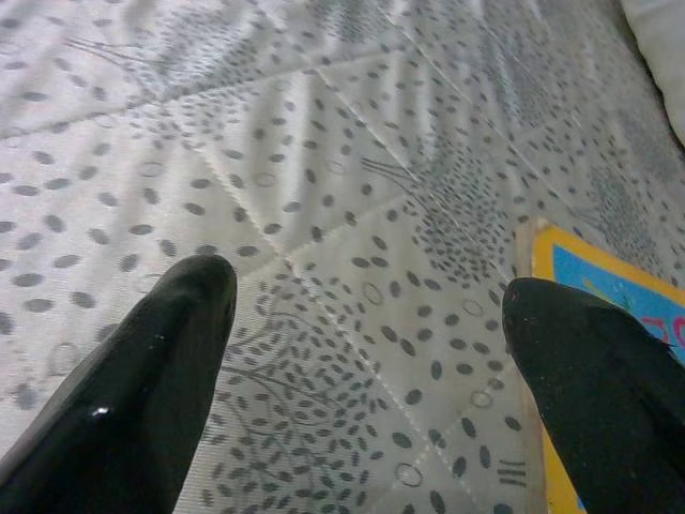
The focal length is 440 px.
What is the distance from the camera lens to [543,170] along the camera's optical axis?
306 mm

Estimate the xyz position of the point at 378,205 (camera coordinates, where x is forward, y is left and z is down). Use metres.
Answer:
(0.236, -0.018, -0.028)

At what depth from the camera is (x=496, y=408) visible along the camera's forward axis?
0.199m

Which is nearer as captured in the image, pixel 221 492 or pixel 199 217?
pixel 221 492

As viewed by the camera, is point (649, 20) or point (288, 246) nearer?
point (288, 246)

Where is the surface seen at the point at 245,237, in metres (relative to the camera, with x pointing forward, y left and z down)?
(0.199, 0.046, -0.009)

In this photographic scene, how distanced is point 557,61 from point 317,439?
0.398 m

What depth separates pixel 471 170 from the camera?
0.278m

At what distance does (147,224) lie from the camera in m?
0.186

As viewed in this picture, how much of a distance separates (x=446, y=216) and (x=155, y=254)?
15.5cm

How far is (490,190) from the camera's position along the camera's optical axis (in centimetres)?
27.5

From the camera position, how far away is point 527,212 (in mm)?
277

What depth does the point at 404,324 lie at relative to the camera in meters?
0.205

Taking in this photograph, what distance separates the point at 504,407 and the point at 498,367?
0.019 meters

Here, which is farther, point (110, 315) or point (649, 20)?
point (649, 20)

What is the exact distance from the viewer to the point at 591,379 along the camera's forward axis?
7.0 centimetres

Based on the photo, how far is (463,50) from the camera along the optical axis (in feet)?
1.137

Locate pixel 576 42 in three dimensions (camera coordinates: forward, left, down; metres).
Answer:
(0.435, -0.232, -0.215)

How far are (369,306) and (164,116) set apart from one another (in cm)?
13.9

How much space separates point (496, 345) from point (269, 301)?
114mm

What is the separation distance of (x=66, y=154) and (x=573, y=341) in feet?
0.676

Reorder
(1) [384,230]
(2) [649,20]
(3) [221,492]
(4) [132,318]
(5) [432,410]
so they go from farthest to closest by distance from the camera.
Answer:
(2) [649,20] → (1) [384,230] → (5) [432,410] → (3) [221,492] → (4) [132,318]

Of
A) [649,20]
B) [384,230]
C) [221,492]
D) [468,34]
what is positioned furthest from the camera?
[649,20]
